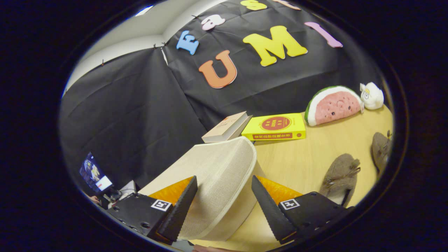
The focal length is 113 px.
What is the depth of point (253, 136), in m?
0.473
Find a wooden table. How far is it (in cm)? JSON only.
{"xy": [301, 154], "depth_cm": 29.6}
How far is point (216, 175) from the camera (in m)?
0.153
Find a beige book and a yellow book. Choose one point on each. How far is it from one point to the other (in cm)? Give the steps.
Beige book: pixel (227, 126), depth ~ 55.5 cm
Yellow book: pixel (274, 126), depth ~ 44.7 cm
Gap across the image ~ 19.7 cm
Depth gap = 55.5 - 44.7 = 10.8 cm
Distance = sqrt(gap across the image**2 + depth gap**2) = sqrt(19.7**2 + 10.8**2) = 22.5 cm
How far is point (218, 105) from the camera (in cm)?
95.8
